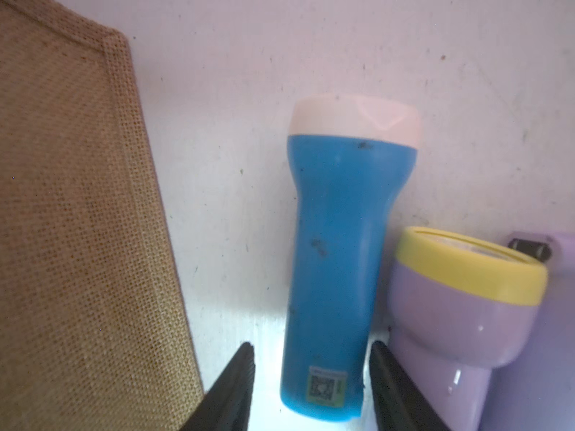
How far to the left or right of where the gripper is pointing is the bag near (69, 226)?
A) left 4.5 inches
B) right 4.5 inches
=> A
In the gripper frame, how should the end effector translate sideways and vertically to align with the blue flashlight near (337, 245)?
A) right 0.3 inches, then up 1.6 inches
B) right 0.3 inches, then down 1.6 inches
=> A
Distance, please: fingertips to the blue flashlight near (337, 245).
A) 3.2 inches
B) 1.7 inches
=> B
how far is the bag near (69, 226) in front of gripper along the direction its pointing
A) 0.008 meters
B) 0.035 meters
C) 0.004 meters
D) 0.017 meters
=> B
